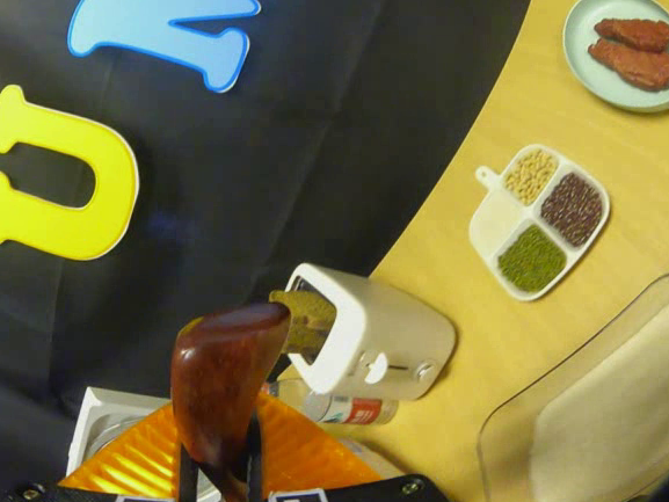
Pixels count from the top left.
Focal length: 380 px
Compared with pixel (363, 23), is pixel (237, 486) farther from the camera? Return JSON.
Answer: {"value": false}
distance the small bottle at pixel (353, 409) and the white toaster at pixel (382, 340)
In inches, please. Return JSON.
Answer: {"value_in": 5.3}
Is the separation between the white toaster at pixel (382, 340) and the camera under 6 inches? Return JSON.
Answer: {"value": false}
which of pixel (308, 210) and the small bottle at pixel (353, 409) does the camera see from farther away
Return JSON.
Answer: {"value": "pixel (308, 210)"}
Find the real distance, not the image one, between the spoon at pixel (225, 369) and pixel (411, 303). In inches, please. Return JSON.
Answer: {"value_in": 14.6}
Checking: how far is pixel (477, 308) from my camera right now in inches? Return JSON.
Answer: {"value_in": 17.5}
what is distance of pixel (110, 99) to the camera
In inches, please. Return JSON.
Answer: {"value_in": 16.8}
